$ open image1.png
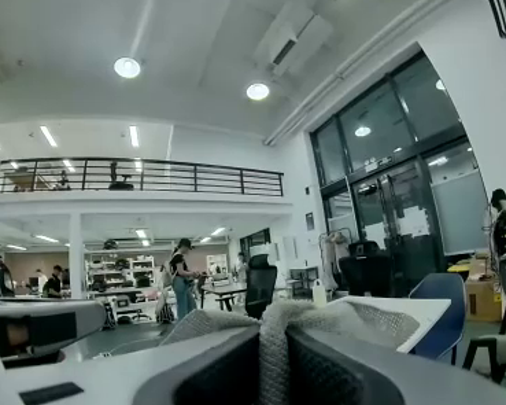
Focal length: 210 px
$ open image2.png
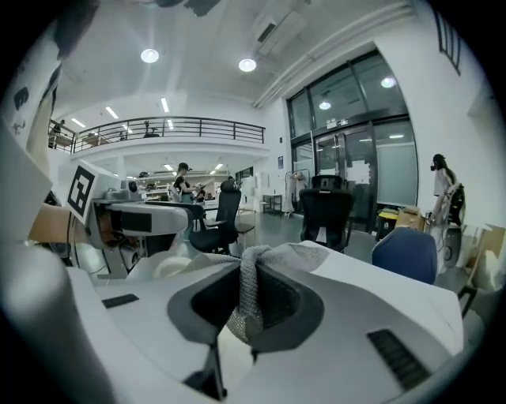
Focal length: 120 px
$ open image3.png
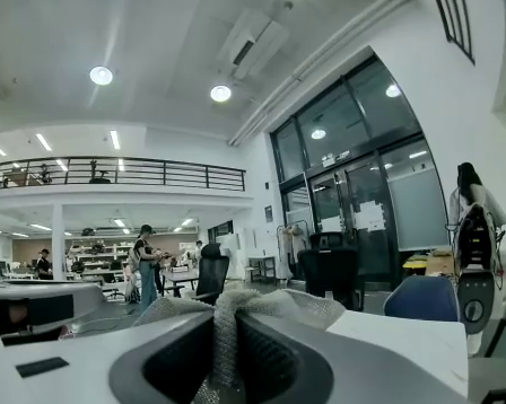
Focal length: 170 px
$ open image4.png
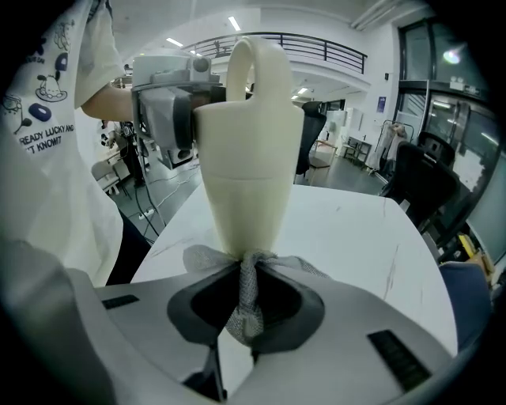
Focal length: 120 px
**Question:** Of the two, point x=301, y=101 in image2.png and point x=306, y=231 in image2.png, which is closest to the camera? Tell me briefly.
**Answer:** point x=306, y=231 in image2.png

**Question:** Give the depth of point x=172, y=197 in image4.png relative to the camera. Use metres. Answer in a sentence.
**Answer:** The depth is 1.53 metres.

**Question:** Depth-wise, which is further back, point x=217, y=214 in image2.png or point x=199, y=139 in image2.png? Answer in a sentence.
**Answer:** Point x=199, y=139 in image2.png is further away.

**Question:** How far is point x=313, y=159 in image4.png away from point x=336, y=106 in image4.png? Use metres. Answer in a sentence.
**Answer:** I'd say 4.83 metres.

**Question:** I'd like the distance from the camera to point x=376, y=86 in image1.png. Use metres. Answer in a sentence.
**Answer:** It's roughly 3.77 metres from the lens.

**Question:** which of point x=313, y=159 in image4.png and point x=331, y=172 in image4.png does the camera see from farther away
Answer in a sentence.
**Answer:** Point x=331, y=172 in image4.png is the more distant one.

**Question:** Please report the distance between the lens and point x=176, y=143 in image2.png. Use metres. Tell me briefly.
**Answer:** 3.12 metres from the camera.

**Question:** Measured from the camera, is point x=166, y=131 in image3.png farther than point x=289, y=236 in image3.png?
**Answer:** yes

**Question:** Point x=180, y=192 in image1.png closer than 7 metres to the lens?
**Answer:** yes

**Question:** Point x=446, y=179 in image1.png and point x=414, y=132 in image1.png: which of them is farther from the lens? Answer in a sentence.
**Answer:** The farther one is point x=414, y=132 in image1.png.

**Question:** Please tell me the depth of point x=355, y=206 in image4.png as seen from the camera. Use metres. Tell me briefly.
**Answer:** 0.27 metres from the camera.

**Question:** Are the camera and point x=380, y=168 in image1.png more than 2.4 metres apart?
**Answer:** yes

